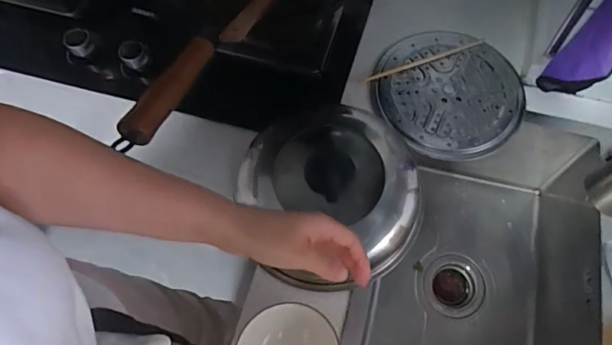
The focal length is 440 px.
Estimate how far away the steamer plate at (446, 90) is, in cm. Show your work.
Opposite edges: (369, 96), (525, 96)
True span ≈ 25.3 cm
Span in pixels = 525 - 369 = 156 px
Depth = focal length × true span / span in pixels = 440 × 25.3 / 156 = 71.4 cm
